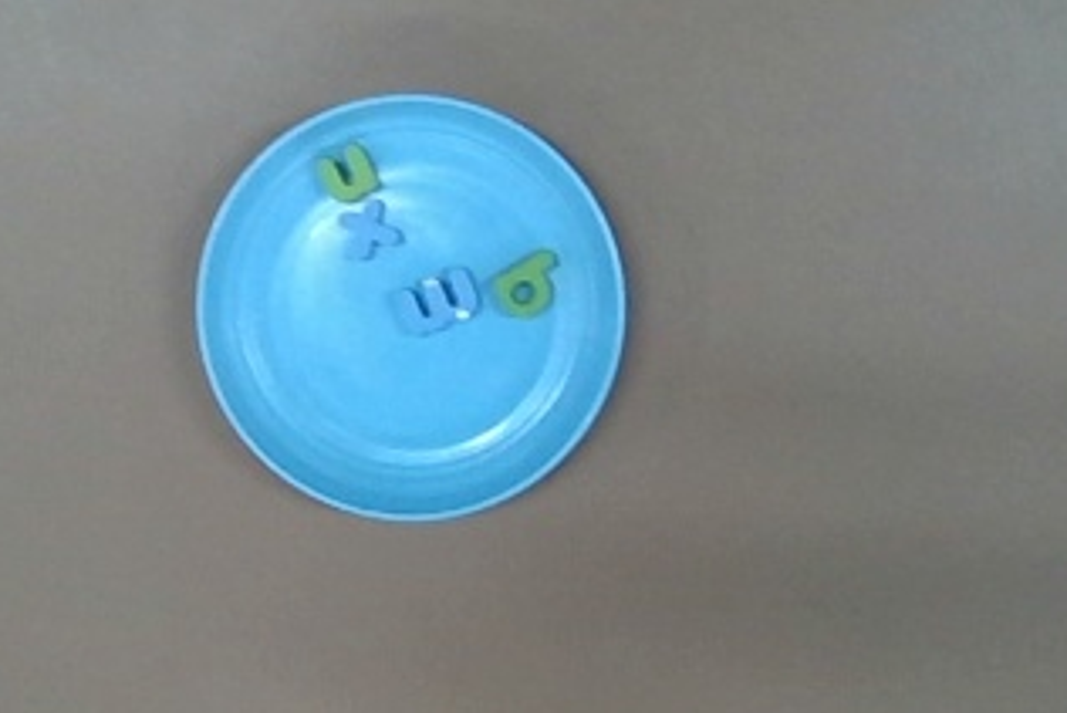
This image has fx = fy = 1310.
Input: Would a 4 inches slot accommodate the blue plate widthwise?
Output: no
